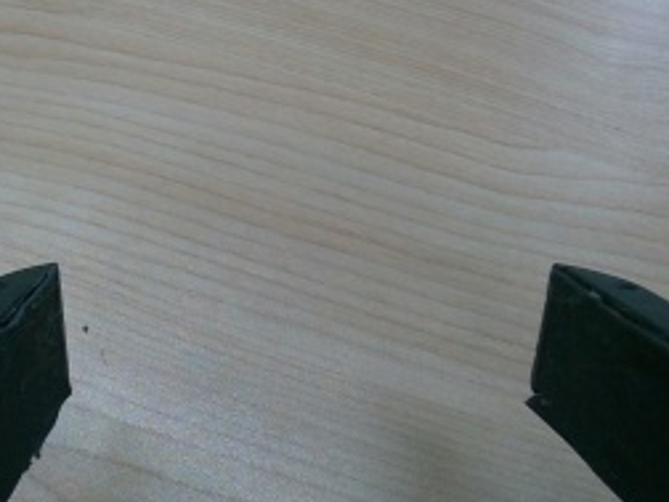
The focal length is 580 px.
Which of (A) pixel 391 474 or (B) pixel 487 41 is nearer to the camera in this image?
(A) pixel 391 474

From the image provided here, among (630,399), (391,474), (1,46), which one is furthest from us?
(1,46)

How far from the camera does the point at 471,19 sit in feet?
0.686

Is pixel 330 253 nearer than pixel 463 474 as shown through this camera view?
No

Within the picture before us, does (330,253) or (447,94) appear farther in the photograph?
(447,94)

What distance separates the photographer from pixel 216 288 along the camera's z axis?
0.137 m

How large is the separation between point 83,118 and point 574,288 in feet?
0.449

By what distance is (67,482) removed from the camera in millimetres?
108

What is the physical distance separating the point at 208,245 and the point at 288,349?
0.112 ft

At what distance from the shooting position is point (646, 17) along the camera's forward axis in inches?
8.72

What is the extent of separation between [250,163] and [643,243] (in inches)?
4.15

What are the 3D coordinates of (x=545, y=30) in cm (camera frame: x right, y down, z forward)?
(7.1, -7.6, 21.0)

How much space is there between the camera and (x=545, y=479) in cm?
12.4

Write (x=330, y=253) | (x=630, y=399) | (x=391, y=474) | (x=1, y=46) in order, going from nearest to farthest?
(x=630, y=399) → (x=391, y=474) → (x=330, y=253) → (x=1, y=46)

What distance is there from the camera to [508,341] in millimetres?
141

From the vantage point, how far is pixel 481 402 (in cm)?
13.2

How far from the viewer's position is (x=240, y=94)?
175 millimetres

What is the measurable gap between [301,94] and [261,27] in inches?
1.36

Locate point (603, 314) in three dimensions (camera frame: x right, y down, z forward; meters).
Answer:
(0.036, 0.009, 0.085)

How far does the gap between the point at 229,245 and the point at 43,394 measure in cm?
7.0

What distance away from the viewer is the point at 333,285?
14.2 centimetres

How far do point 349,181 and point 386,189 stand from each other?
0.034ft

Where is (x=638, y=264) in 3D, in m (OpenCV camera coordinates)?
(0.076, 0.003, 0.159)
